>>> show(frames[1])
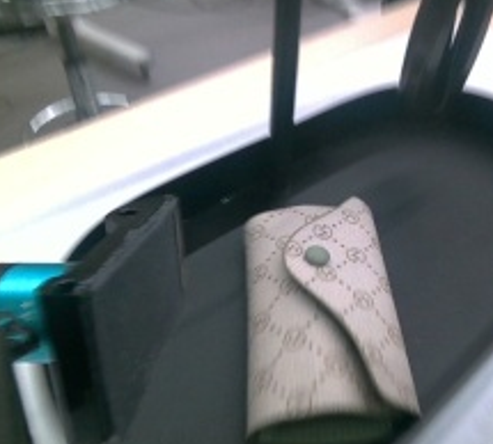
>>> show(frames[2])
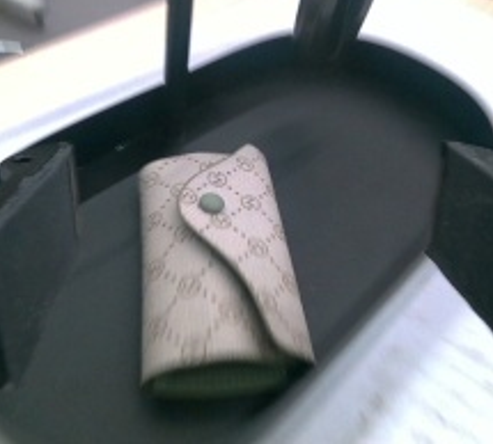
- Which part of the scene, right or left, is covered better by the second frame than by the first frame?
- right
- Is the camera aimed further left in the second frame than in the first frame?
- no
